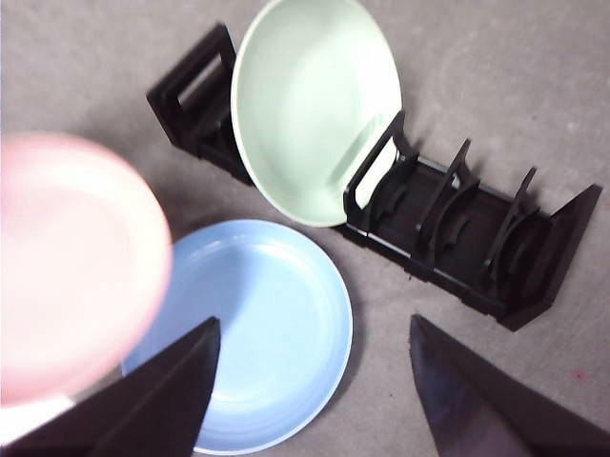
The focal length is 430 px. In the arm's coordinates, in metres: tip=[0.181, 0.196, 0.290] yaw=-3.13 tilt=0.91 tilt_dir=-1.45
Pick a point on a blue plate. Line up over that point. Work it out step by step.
Blue plate: pixel (258, 324)
Spot straight below the gripper: (352, 429)
Gap right in the image ≈ -0.081 m
Gap up in the image ≈ 0.085 m
Image right, in the arm's axes = (cos(yaw), sin(yaw)) = (cos(-3.13), sin(-3.13)) = (-1.000, -0.012)
Image up, in the arm's axes = (-sin(yaw), cos(yaw)) = (0.012, -1.000)
Move = gap right × image right + gap up × image up = -0.081 × (-1.000, -0.012) + 0.085 × (0.012, -1.000) = (0.082, -0.084) m
Goal = tip + move = (0.181, 0.196) + (0.082, -0.084) = (0.263, 0.112) m
Length of the move = √(0.082² + (-0.084)²) = 0.117 m
Lined up before the move (within 0.02 m)? 0.117 ≥ 0.02, so no
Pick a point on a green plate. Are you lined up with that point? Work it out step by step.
Green plate: pixel (315, 106)
Spot straight below the gripper: (352, 429)
Gap right in the image ≈ -0.021 m
Gap up in the image ≈ 0.263 m
Image right, in the arm's axes = (cos(yaw), sin(yaw)) = (cos(-3.13), sin(-3.13)) = (-1.000, -0.012)
Image up, in the arm's axes = (-sin(yaw), cos(yaw)) = (0.012, -1.000)
Move = gap right × image right + gap up × image up = -0.021 × (-1.000, -0.012) + 0.263 × (0.012, -1.000) = (0.024, -0.263) m
Goal = tip + move = (0.181, 0.196) + (0.024, -0.263) = (0.205, -0.067) m
Length of the move = √(0.024² + (-0.263)²) = 0.264 m
Lined up (within 0.02 m)? 0.264 ≥ 0.02, so no
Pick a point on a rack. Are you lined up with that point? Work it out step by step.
Rack: pixel (477, 248)
Spot straight below the gripper: (352, 429)
Gap right in the image ≈ 0.125 m
Gap up in the image ≈ 0.157 m
Image right, in the arm's axes = (cos(yaw), sin(yaw)) = (cos(-3.13), sin(-3.13)) = (-1.000, -0.012)
Image up, in the arm's axes = (-sin(yaw), cos(yaw)) = (0.012, -1.000)
Move = gap right × image right + gap up × image up = 0.125 × (-1.000, -0.012) + 0.157 × (0.012, -1.000) = (-0.123, -0.159) m
Goal = tip + move = (0.181, 0.196) + (-0.123, -0.159) = (0.058, 0.037) m
Length of the move = √((-0.123)² + (-0.159)²) = 0.201 m
Lined up (within 0.02 m)? 0.201 ≥ 0.02, so no
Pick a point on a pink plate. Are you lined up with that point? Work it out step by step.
Pink plate: pixel (75, 257)
Spot straight below the gripper: (352, 429)
Gap right in the image ≈ -0.211 m
Gap up in the image ≈ 0.114 m
Image right, in the arm's axes = (cos(yaw), sin(yaw)) = (cos(-3.13), sin(-3.13)) = (-1.000, -0.012)
Image up, in the arm's axes = (-sin(yaw), cos(yaw)) = (0.012, -1.000)
Move = gap right × image right + gap up × image up = -0.211 × (-1.000, -0.012) + 0.114 × (0.012, -1.000) = (0.212, -0.111) m
Goal = tip + move = (0.181, 0.196) + (0.212, -0.111) = (0.393, 0.085) m
Length of the move = √(0.212² + (-0.111)²) = 0.239 m
Lined up (within 0.02 m)? 0.239 ≥ 0.02, so no
